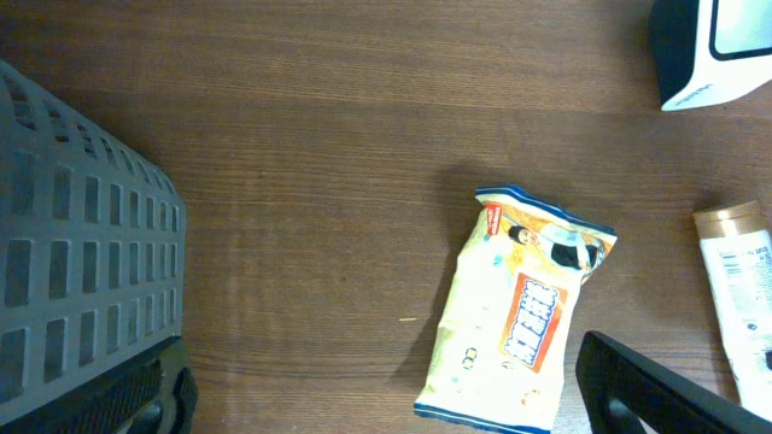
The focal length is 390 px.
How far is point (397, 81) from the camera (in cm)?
39.7
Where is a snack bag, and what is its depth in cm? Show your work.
Position in the image: (534, 251)
Edges: (448, 295), (568, 330)
Size in the image = sqrt((568 - 448)^2 + (330 - 295)^2) = 125 px
Real size ≈ 10.9 cm
Depth = focal length * real size / size in the image = 390 * 10.9 / 125 = 34.0 cm
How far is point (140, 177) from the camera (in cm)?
26.0
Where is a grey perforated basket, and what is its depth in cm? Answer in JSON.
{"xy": [92, 206], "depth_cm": 20.3}
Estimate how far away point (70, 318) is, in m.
0.183
